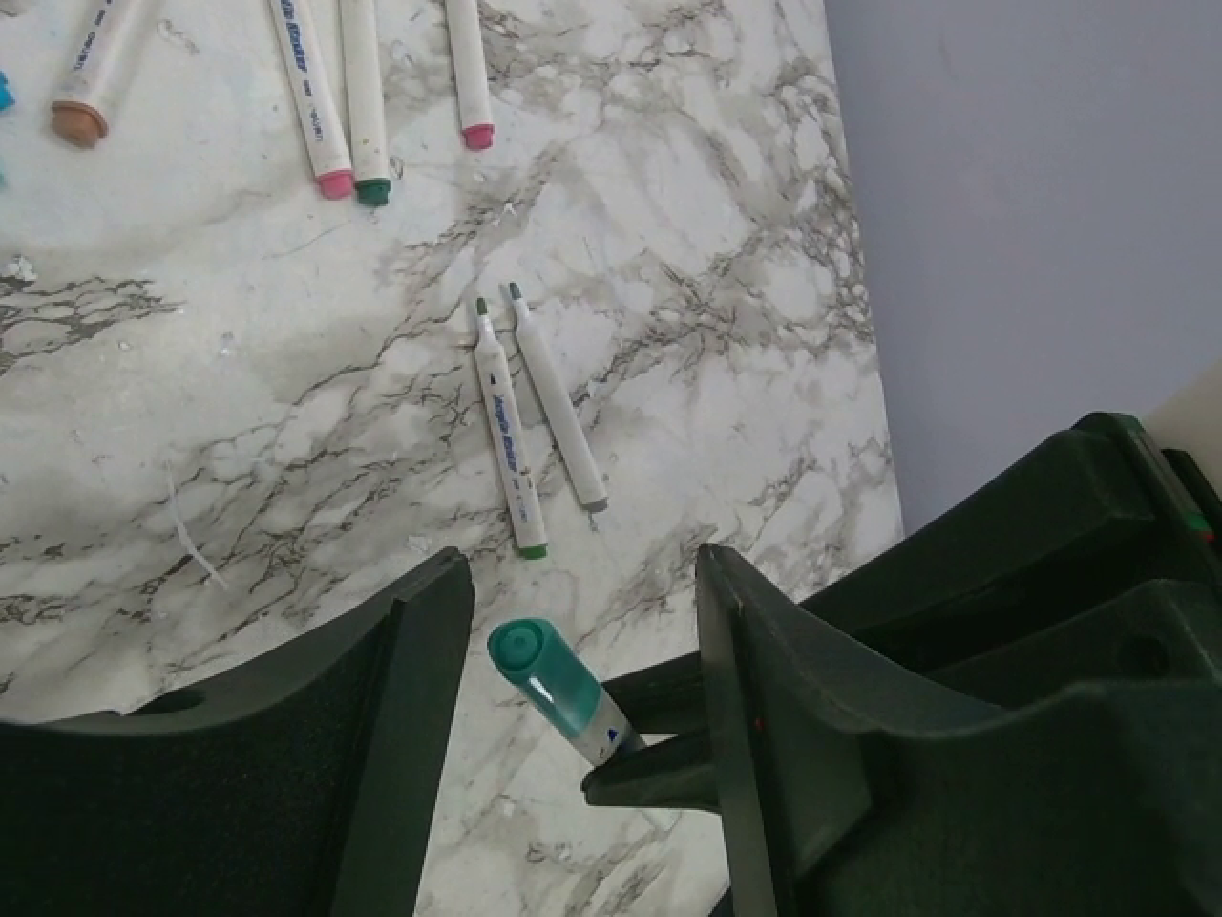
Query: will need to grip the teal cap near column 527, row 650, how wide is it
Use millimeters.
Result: The width across the teal cap near column 527, row 650 works out to 12 mm.
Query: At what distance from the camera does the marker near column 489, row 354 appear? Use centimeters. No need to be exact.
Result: The depth of the marker near column 489, row 354 is 31 cm.
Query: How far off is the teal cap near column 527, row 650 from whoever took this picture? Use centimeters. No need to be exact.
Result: The camera sees the teal cap near column 527, row 650 at a depth of 13 cm.
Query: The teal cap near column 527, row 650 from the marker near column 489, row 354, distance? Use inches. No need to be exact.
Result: The vector from the teal cap near column 527, row 650 to the marker near column 489, row 354 has a length of 8 in.
